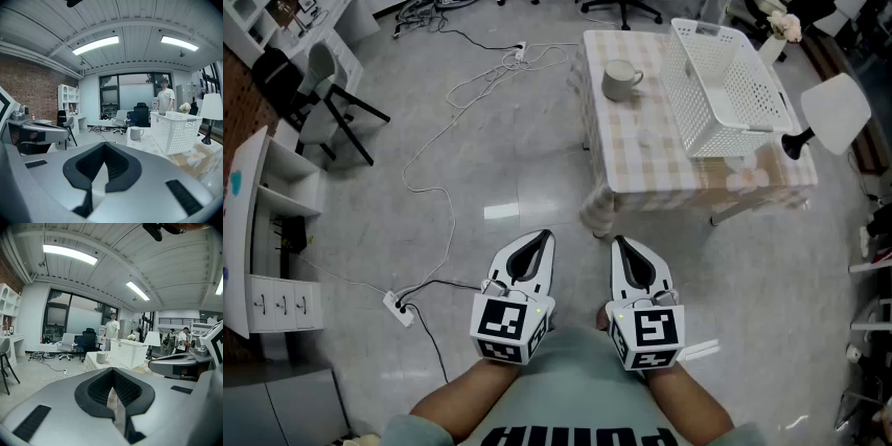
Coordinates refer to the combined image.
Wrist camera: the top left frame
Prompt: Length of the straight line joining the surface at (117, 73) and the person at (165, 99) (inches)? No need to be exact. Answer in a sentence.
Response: The person at (165, 99) lies at a distance from the surface at (117, 73) of about 96 in.

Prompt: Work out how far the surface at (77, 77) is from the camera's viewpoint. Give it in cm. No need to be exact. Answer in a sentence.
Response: In this image, the depth of the surface at (77, 77) is roughly 270 cm.

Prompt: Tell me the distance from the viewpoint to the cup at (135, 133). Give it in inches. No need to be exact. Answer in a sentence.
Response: The cup at (135, 133) lies at roughly 20 in from the camera.

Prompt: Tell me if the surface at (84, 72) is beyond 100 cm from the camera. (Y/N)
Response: Y

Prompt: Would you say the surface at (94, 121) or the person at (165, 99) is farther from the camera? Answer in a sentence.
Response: Measured from the camera, the farther of the surface at (94, 121) and the person at (165, 99) is the surface at (94, 121).

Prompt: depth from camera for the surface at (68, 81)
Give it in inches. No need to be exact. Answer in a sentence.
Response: From the viewpoint of this photo, the surface at (68, 81) is 98 in away.

